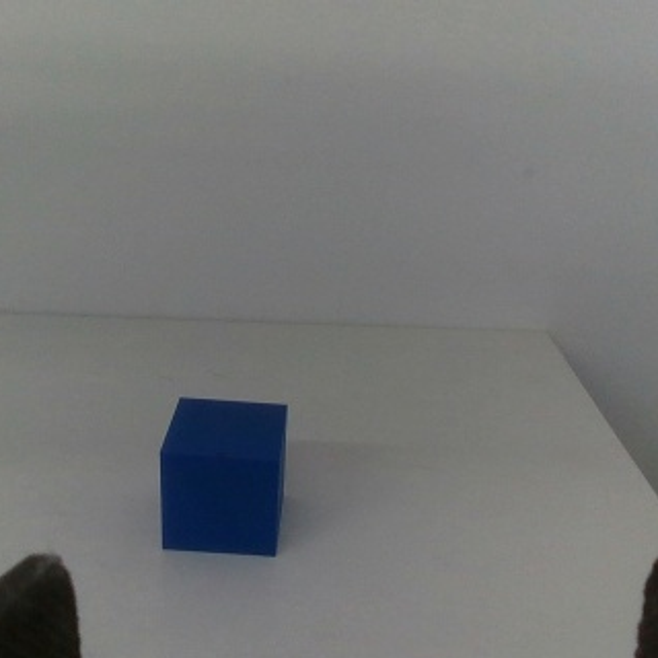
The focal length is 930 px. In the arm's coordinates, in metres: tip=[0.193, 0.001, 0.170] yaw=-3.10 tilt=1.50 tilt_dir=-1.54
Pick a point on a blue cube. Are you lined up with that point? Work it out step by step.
Blue cube: pixel (223, 478)
Spot straight below the gripper: below the picture
Offset right in the picture ≈ -0.034 m
Offset up in the picture ≈ 0.246 m
Picture right, in the arm's axes = (cos(yaw), sin(yaw)) = (cos(-3.10), sin(-3.10)) = (-0.999, -0.042)
Picture up, in the arm's axes = (-sin(yaw), cos(yaw)) = (0.042, -0.999)
Move = offset right · picture right + offset up · picture up = -0.034 · (-0.999, -0.042) + 0.246 · (0.042, -0.999) = (0.044, -0.244) m
Goal = tip + move = (0.193, 0.001) + (0.044, -0.244) = (0.237, -0.243) m
Length of the move = √(0.044² + (-0.244)²) = 0.248 m
Lined up (within 0.02 m)? 0.248 ≥ 0.02, so no
